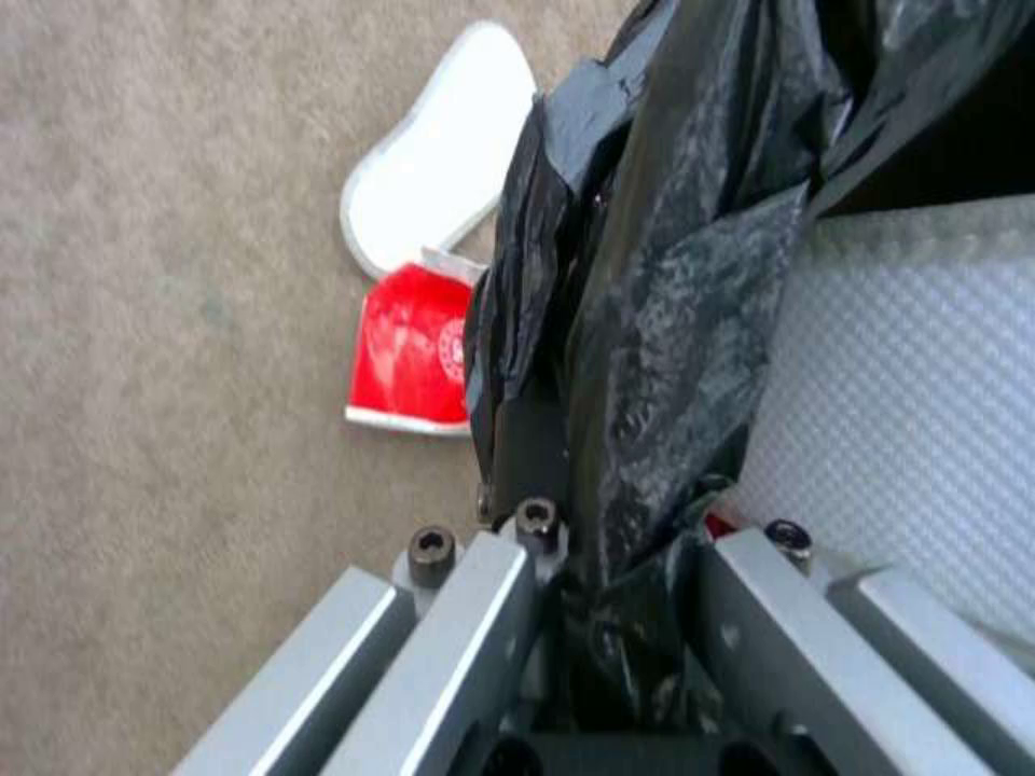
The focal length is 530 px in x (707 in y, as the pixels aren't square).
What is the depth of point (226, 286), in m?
0.401
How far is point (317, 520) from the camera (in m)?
0.365
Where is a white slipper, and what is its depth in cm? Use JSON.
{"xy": [426, 184], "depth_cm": 44.7}
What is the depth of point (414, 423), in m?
0.386
